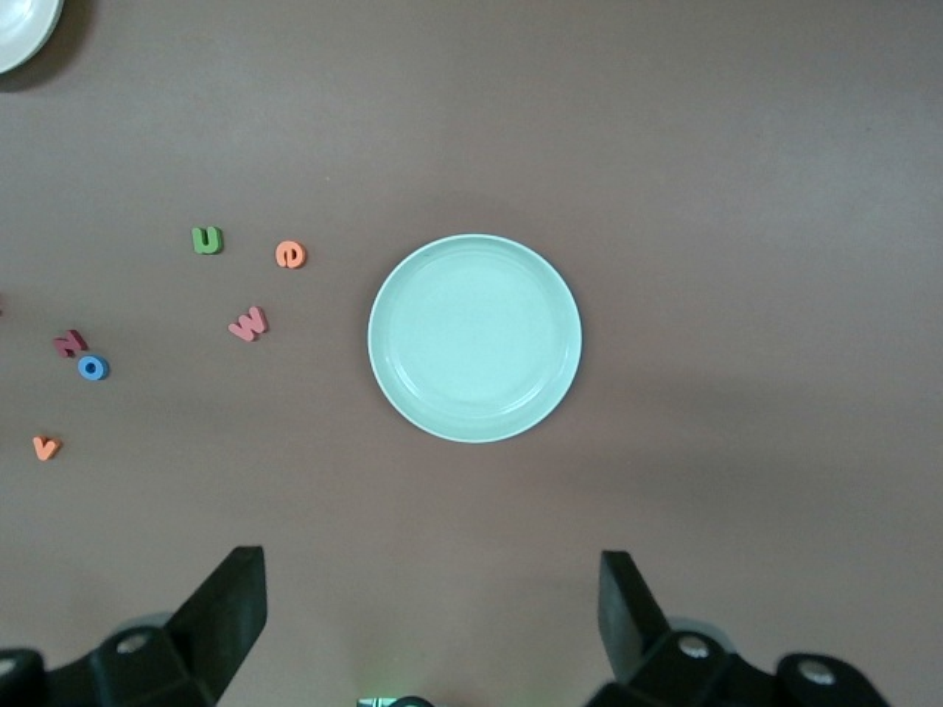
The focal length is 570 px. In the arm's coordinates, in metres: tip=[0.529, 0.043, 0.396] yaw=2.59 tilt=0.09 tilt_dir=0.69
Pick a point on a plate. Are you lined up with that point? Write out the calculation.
Plate: pixel (473, 332)
Going straight down, the gripper lands at: (471, 335)
Offset right in the image ~ 0.002 m
Offset up in the image ~ 0.003 m
Image right, in the arm's axes = (cos(yaw), sin(yaw)) = (cos(2.59), sin(2.59)) = (-0.852, 0.524)
Image up, in the arm's axes = (-sin(yaw), cos(yaw)) = (-0.524, -0.852)
Move = offset right * image right + offset up * image up = 0.002 * (-0.852, 0.524) + 0.003 * (-0.524, -0.852) = (-0.003, -0.002) m
Target = tip + move = (0.529, 0.043) + (-0.003, -0.002) = (0.526, 0.041) m
Length of the move = sqrt((-0.003)**2 + (-0.002)**2) = 0.004 m
Lined up (within 0.02 m)? 0.004 < 0.02, so yes
